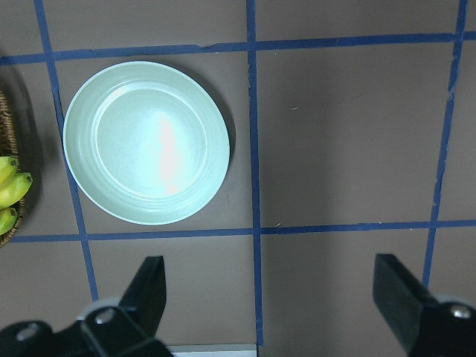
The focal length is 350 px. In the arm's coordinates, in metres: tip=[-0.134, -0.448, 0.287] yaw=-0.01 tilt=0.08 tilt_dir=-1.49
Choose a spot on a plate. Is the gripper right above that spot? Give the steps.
Plate: at (146, 143)
Spot straight below the gripper: (256, 142)
Error right in the picture ≈ -0.138 m
Error up in the picture ≈ 0.003 m
Picture right, in the arm's axes = (cos(yaw), sin(yaw)) = (cos(-0.01), sin(-0.01)) = (1.000, -0.010)
Picture up, in the arm's axes = (-sin(yaw), cos(yaw)) = (0.010, 1.000)
Move = error right · picture right + error up · picture up = -0.138 · (1.000, -0.010) + 0.003 · (0.010, 1.000) = (-0.138, 0.004) m
Goal = tip + move = (-0.134, -0.448) + (-0.138, 0.004) = (-0.272, -0.444) m
Distance to move = √((-0.138)² + 0.004²) = 0.138 m
Lined up (within 0.02 m)? 0.138 ≥ 0.02, so no
